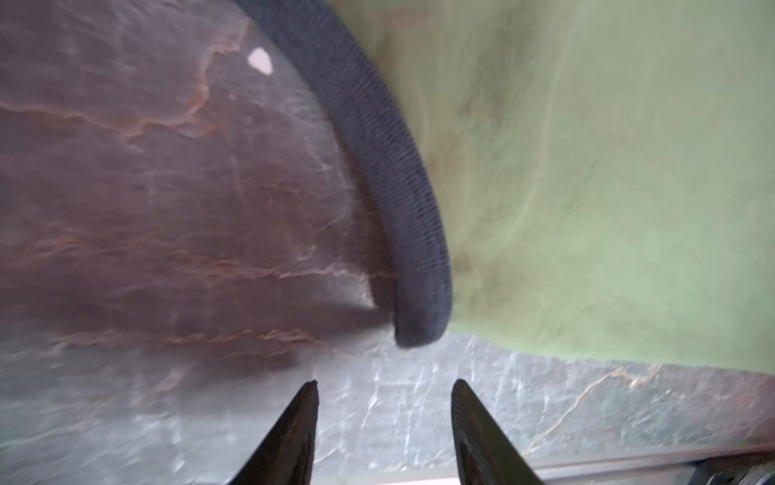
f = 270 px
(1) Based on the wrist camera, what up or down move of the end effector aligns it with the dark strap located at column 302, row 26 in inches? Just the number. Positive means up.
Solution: 4.1
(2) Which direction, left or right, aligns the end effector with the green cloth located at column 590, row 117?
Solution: right
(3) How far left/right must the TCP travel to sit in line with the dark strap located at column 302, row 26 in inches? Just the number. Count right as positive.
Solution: -0.9
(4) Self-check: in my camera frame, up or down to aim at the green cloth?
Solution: up
